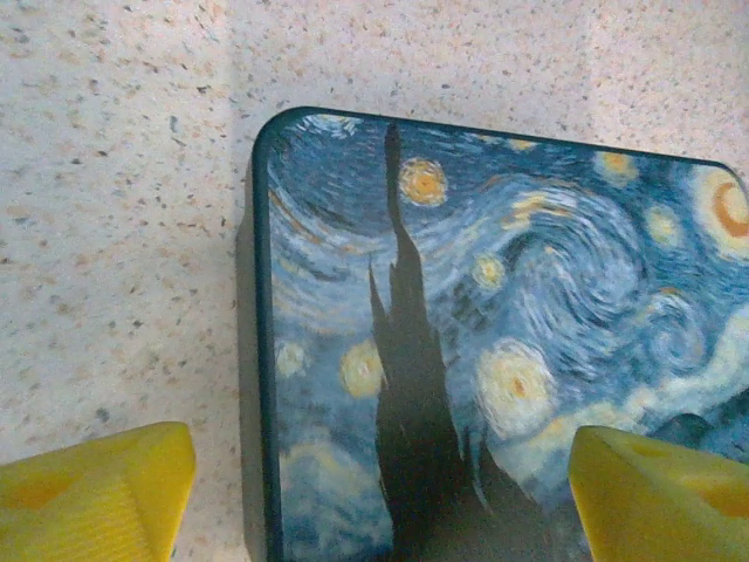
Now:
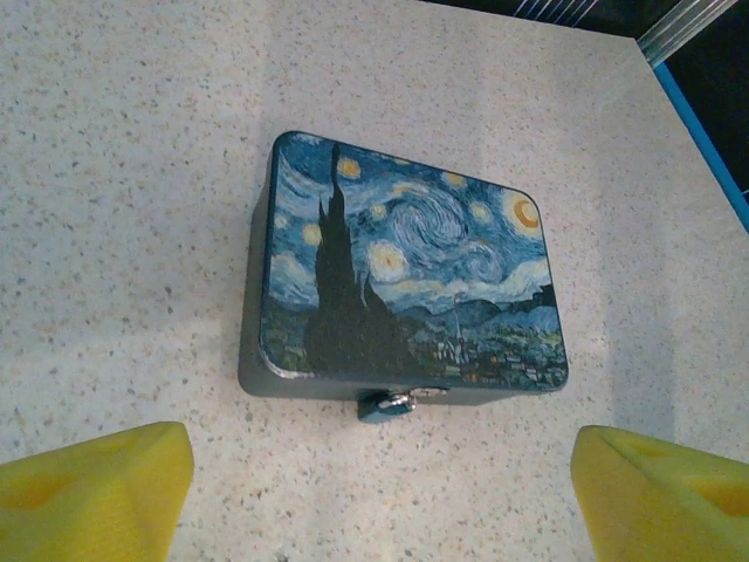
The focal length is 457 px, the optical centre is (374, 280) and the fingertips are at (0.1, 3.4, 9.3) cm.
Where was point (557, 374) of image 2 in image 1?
out of view
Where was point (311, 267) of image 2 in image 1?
[370, 452]
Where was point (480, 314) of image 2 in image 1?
[680, 446]
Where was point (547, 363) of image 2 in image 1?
out of view
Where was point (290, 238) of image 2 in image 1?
[317, 394]
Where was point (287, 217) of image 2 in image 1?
[304, 341]
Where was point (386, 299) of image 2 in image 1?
[523, 475]
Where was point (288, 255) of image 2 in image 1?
[316, 441]
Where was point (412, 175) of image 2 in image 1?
[544, 171]
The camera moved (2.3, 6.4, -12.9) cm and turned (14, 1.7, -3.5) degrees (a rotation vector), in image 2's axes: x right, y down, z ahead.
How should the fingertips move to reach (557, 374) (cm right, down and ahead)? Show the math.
In image 1: out of view, so can't triangulate
Estimated depth ~ 25.2 cm
Right of the camera = (x - centre x) * depth / focal length = (557 - 374) * 25.2 / 457 = 10.1 cm
Down from the camera = (y - centre y) * depth / focal length = (374 - 280) * 25.2 / 457 = 5.2 cm
From the fingertips = (right, down, depth) - fingertips = (10.1, 5.2, 25.2) - (0.1, 3.4, 9.3) = (10.0, 1.8, 15.9) cm
Would the fingertips close on that exact spot? no
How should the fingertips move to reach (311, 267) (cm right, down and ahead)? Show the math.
In image 1: (370, 452)
Lens distortion: small
Corrected for the turn = (370, 452) rotated by (-14, -1.7, 3.5) degrees = (339, 595)
Disparity in y = 595 - 267 = 328 px
Pixels from centre = 595 - 280 = 315 px
Depth = (focal length * move down - pixels from centre * move ahead) / disparity = (457 * 6.4 - 315 * (-12.9)) / 328 = (2924.8 - (-4063.5)) / 328 = 6988.3 / 328 = 21.3 cm
Right of the camera = (x - centre x) * depth / focal length = (311 - 374) * 21.3 / 457 = -2.9 cm
Down from the camera = (y - centre y) * depth / focal length = (267 - 280) * 21.3 / 457 = -0.6 cm
From the fingertips = (right, down, depth) - fingertips = (-2.9, -0.6, 21.3) - (0.1, 3.4, 9.3) = (-3.0, -4.0, 12.0) cm
Would the fingertips close on that exact spot? no
